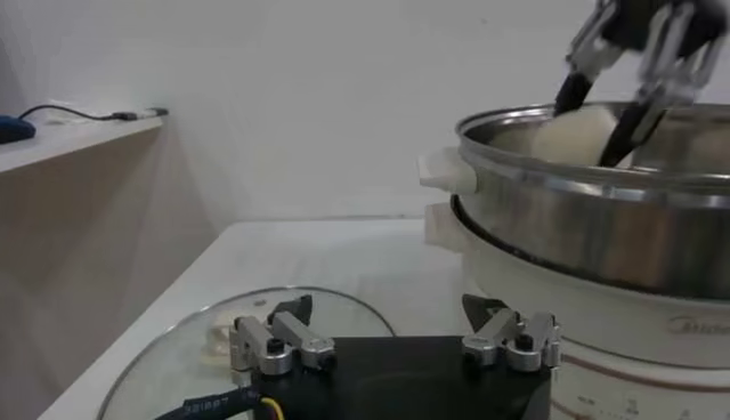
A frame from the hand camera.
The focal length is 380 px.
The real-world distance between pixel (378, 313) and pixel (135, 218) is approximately 586 mm.
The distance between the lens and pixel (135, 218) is 758 mm.
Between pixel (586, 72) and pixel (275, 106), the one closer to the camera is pixel (586, 72).
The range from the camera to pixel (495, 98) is 611 mm.
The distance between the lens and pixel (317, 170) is 689 mm.
